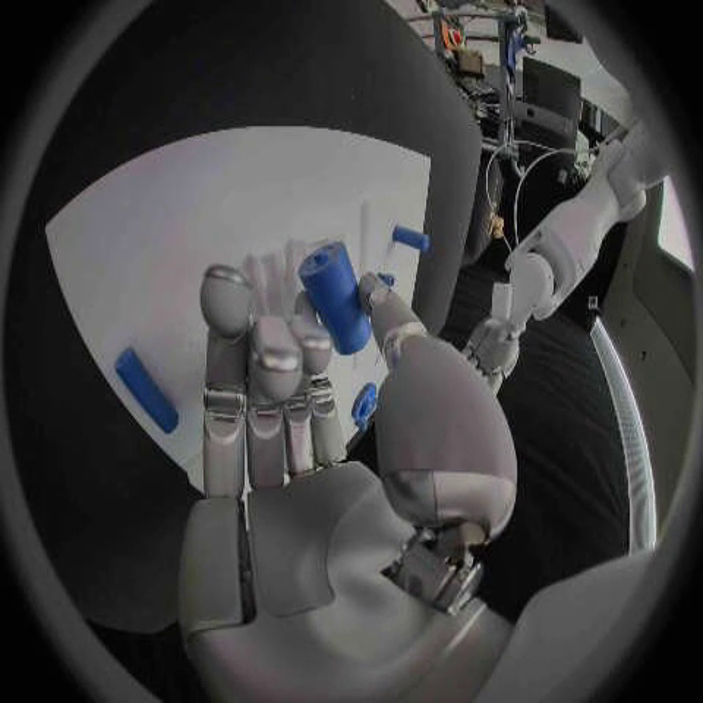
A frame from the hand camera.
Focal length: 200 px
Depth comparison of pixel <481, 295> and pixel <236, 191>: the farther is pixel <481, 295>.
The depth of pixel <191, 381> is 11.2 centimetres.
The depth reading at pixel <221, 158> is 7.7 centimetres.
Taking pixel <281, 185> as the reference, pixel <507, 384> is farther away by 92.5 centimetres.
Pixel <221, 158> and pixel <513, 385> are 153.9 centimetres apart.
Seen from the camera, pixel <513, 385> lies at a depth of 102.5 centimetres.
